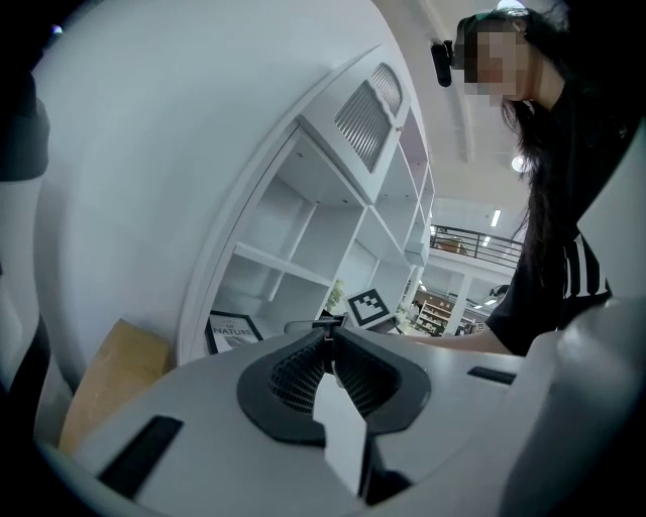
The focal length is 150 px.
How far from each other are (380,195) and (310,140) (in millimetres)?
725

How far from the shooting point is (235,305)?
0.472 metres

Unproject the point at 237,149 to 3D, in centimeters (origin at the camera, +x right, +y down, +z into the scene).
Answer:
(-16.8, -20.6, 23.8)

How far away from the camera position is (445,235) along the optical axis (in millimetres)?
3915

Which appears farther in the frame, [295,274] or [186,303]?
[295,274]

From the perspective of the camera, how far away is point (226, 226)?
0.212 m

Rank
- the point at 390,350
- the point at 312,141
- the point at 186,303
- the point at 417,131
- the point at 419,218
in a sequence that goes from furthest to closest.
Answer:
the point at 419,218 → the point at 417,131 → the point at 312,141 → the point at 186,303 → the point at 390,350

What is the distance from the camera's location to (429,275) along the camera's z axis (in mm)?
4550

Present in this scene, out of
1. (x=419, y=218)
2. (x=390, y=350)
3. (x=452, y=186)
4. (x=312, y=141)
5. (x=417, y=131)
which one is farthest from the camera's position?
(x=452, y=186)

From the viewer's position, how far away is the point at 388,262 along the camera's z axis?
3.354ft

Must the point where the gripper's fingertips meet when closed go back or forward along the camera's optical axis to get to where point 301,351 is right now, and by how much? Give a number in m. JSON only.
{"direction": "back", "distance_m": 0.033}

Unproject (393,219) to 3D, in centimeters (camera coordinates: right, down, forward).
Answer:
(38.8, -20.5, 80.4)

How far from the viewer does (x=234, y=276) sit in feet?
1.505

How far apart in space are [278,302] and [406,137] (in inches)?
42.63

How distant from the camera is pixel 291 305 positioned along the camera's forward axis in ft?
1.580

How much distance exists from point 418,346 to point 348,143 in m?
0.395

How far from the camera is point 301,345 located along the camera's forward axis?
0.080m

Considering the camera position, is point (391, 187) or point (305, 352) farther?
point (391, 187)

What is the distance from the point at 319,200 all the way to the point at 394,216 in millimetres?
504

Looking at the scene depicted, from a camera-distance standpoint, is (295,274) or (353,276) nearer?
(295,274)

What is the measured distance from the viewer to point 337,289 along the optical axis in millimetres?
722

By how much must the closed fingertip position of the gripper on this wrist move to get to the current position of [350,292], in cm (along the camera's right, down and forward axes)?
(16.2, 17.9, 84.2)

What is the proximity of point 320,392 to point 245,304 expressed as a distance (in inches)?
14.68

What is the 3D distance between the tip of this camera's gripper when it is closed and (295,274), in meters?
0.225

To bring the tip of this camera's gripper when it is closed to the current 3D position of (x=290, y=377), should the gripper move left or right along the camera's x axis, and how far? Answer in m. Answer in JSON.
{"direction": "left", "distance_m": 0.026}

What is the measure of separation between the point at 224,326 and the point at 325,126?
0.544m

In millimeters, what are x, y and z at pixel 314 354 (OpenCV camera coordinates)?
(-6, 65, 89)
